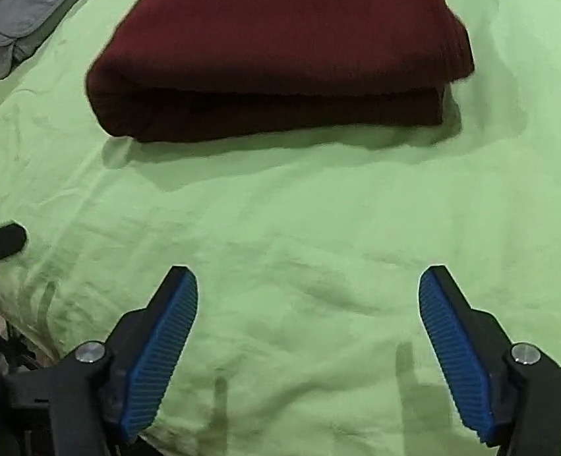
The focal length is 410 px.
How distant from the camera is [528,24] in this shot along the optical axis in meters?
0.199

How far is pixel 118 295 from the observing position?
0.216 metres

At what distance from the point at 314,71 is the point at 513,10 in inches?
6.25

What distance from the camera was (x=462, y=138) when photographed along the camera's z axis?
0.185 meters

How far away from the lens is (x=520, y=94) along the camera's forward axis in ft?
0.590

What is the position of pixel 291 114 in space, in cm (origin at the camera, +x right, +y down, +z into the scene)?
(0.6, -6.3, 21.8)

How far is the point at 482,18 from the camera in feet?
0.723

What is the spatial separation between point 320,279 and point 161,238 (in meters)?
0.094

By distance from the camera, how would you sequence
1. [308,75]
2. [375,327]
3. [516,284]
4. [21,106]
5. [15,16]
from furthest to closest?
[15,16]
[21,106]
[308,75]
[375,327]
[516,284]

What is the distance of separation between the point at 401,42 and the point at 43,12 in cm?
51.0

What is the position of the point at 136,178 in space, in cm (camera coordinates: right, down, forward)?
(-9.3, -3.0, 24.9)

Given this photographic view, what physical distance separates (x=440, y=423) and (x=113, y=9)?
0.507 meters

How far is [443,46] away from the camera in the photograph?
16.1 centimetres

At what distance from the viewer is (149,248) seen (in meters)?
0.221

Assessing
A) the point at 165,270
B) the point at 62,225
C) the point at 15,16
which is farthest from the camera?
the point at 15,16

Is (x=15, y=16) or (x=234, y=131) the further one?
(x=15, y=16)

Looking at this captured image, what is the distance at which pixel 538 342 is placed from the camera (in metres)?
0.128

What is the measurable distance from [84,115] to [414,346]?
0.308 metres

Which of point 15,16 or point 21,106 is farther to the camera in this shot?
point 15,16

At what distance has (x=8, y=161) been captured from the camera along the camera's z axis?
1.090ft

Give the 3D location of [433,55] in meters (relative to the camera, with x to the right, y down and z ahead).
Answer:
(0.070, -0.078, 0.164)

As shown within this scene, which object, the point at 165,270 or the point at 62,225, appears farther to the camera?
the point at 62,225

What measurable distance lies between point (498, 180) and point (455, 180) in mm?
21
